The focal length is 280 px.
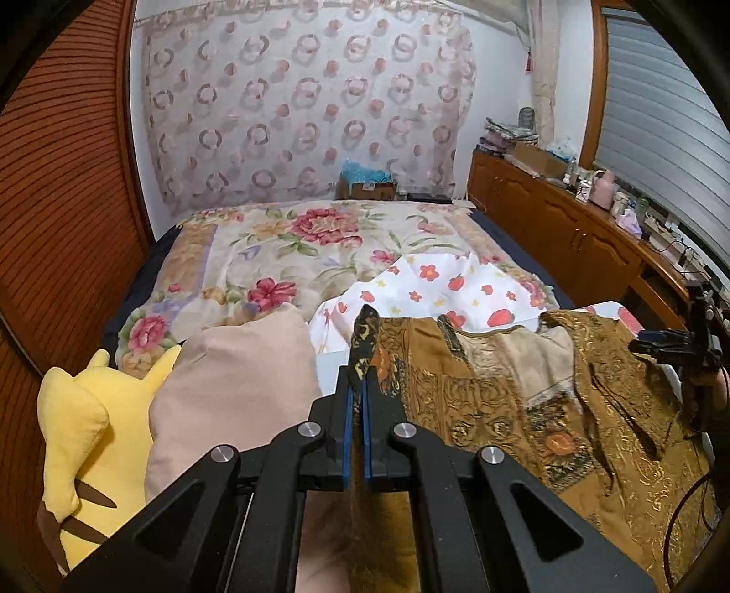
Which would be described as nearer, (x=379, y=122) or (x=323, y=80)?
(x=323, y=80)

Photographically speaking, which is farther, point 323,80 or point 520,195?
point 520,195

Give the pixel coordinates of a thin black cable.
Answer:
(678, 509)

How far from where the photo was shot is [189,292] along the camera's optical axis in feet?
2.16

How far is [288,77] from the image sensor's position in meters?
1.26

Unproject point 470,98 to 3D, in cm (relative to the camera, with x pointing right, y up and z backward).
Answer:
(82.3, 151.4, -151.6)

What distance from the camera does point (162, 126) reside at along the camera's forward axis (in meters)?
1.21

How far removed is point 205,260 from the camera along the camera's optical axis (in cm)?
79.2

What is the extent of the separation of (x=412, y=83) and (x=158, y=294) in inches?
74.08

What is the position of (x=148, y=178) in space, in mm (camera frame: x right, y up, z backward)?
(-1446, 891, -1401)

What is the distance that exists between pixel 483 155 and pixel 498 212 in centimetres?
47.0

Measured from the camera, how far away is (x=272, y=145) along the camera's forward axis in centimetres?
153.6

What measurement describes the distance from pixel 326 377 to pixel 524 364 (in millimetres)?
185

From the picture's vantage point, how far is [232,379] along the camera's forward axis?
175mm

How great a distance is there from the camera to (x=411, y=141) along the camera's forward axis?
169.2 centimetres

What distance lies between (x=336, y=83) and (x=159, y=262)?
1.48 meters

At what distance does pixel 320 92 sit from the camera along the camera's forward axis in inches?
54.29

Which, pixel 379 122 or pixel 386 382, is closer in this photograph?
pixel 386 382
